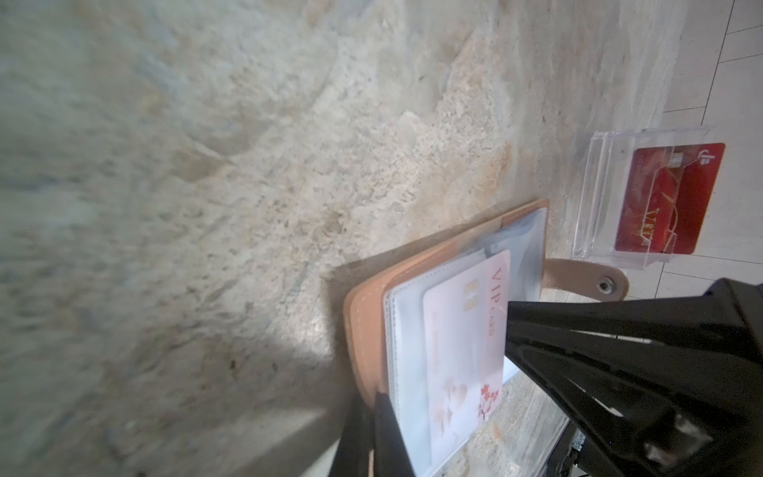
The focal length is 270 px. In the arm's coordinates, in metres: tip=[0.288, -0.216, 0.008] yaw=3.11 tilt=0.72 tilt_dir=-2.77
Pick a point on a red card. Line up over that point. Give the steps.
Red card: pixel (668, 197)
Spot straight below the gripper: (365, 402)
Gap right in the picture ≈ 0.286 m
Gap up in the picture ≈ 0.065 m
Picture right, in the arm's axes = (cos(yaw), sin(yaw)) = (cos(3.11), sin(3.11)) = (-1.000, 0.032)
Picture up, in the arm's axes = (-sin(yaw), cos(yaw)) = (-0.032, -1.000)
Move = gap right × picture right + gap up × picture up = 0.286 × (-1.000, 0.032) + 0.065 × (-0.032, -1.000) = (-0.288, -0.056) m
Target = tip + move = (0.288, -0.216) + (-0.288, -0.056) = (0.000, -0.272) m
Length of the move = √((-0.288)² + (-0.056)²) = 0.293 m
Lined up already (within 0.02 m)? 0.293 ≥ 0.02, so no
